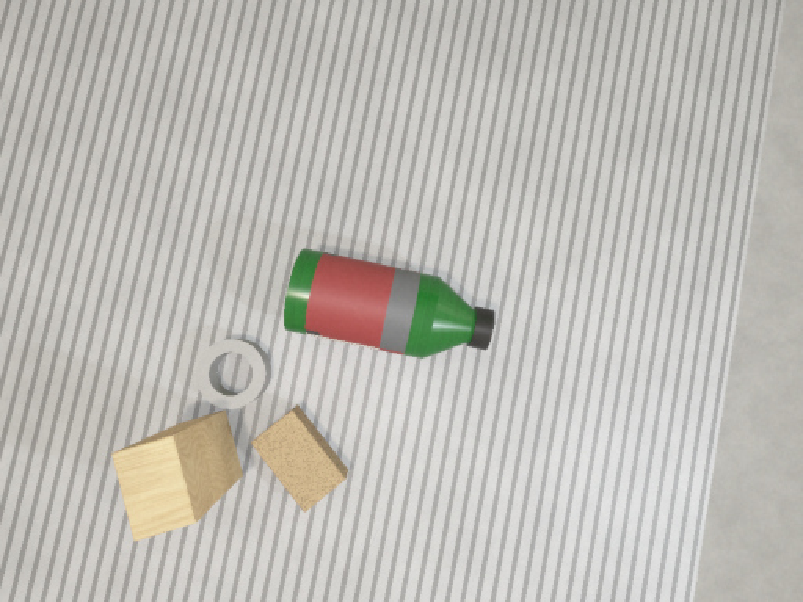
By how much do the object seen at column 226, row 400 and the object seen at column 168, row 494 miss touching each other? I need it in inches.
about 0.2 inches

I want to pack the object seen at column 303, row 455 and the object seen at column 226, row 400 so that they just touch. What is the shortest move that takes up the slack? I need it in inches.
about 0.9 inches

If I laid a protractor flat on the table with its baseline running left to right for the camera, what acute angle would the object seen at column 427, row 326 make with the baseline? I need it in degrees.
about 12°

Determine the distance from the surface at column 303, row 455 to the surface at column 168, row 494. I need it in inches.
about 3.7 inches

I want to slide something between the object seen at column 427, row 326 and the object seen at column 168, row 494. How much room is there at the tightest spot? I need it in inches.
about 3.1 inches

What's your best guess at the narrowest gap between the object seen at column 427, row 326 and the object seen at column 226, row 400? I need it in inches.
about 1.1 inches

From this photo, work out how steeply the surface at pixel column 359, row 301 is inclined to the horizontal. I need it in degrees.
about 1°

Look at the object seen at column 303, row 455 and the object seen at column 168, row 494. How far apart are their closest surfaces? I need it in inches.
about 0.8 inches

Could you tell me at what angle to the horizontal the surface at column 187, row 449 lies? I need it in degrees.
about 90°

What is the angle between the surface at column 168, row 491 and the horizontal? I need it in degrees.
about 0°

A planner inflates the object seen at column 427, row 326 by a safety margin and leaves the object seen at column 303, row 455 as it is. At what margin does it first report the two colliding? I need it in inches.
about 2.2 inches

